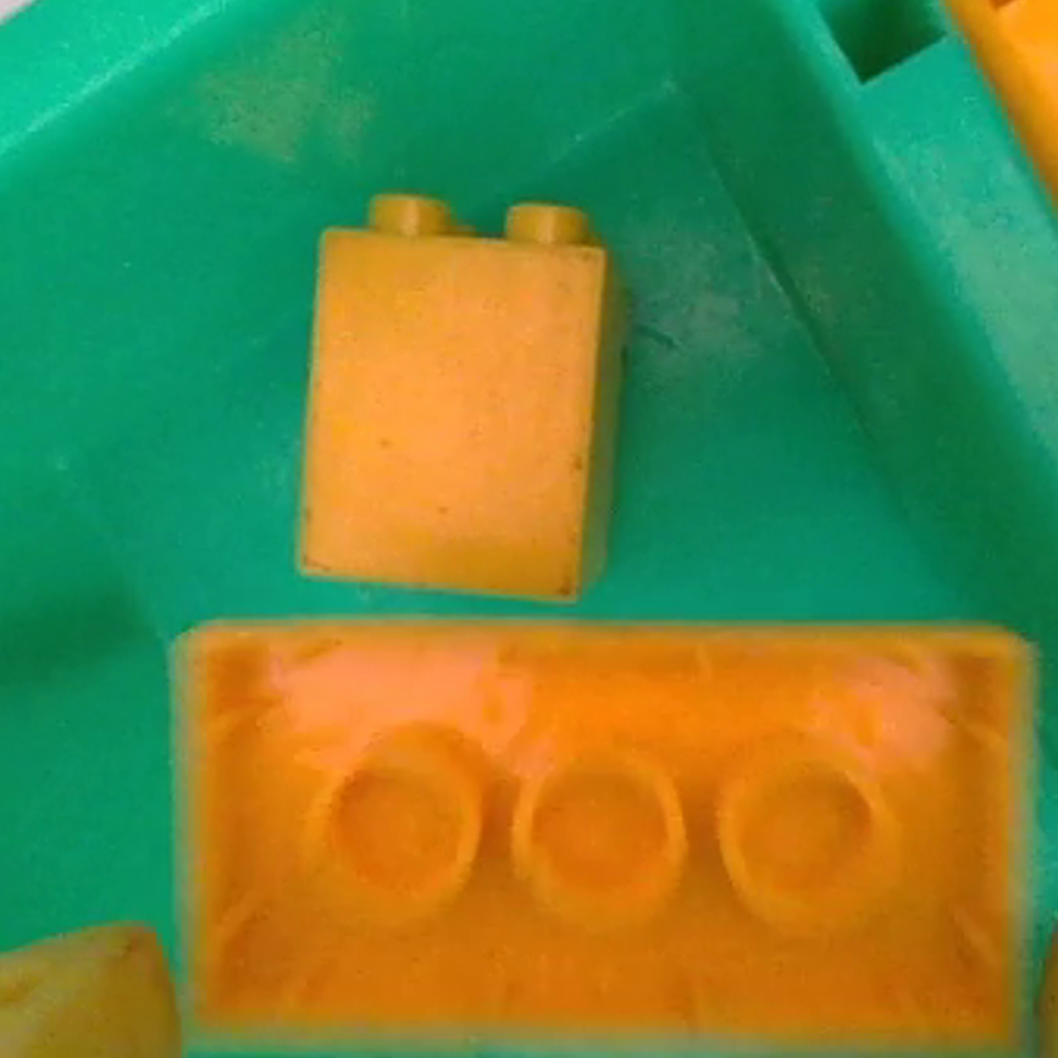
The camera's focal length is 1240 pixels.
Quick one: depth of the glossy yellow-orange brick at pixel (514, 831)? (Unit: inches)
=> 3.1
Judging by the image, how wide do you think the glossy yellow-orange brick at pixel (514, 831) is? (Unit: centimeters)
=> 2.7
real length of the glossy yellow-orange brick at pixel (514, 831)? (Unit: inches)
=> 2.1
